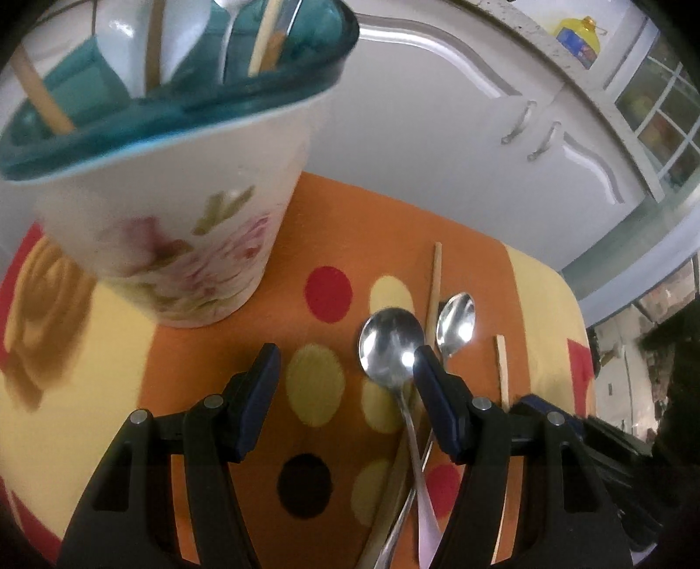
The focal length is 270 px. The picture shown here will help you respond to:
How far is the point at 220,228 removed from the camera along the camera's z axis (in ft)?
0.204

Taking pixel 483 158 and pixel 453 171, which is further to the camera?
pixel 453 171

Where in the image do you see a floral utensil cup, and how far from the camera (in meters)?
(174, 228), 0.050 meters

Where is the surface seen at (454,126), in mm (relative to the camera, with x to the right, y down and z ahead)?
(187, -277, 379)

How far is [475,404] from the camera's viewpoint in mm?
72

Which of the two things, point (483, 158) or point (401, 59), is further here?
point (483, 158)

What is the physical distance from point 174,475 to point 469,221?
2.146 feet

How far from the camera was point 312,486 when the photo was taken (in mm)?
103

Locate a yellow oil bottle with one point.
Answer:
(577,37)

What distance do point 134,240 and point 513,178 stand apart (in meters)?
0.594

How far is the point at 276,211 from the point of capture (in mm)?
85

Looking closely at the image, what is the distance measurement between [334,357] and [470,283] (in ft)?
0.410

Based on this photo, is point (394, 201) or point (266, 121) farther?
point (394, 201)

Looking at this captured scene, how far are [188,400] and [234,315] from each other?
0.169 ft

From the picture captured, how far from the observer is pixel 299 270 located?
0.519 feet

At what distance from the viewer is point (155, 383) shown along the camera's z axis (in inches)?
4.06

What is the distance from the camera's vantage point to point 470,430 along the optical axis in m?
0.064

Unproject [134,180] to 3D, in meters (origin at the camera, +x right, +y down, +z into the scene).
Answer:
(-0.037, -0.018, 0.033)

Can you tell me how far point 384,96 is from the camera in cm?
35.4
